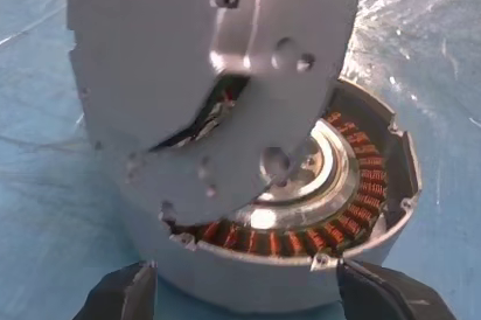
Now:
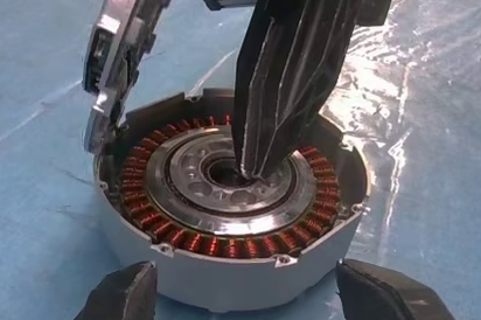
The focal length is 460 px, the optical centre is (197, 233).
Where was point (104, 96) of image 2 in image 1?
moved
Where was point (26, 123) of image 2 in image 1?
out of view
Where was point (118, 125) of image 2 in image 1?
moved
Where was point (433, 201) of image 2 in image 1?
hidden
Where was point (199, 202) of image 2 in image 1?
moved
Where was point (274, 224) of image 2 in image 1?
moved
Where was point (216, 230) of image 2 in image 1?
moved
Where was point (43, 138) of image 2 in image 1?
out of view
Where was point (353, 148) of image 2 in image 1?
moved
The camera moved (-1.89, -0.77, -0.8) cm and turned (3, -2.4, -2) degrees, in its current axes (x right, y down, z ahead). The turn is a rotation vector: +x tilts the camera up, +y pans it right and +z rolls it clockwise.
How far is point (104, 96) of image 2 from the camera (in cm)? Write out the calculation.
In image 1: it moved, so can't triangulate
Depth by eye ~ 12.5 cm
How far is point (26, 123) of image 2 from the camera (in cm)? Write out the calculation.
In image 1: out of view, so can't triangulate
Depth by eye ~ 22.3 cm
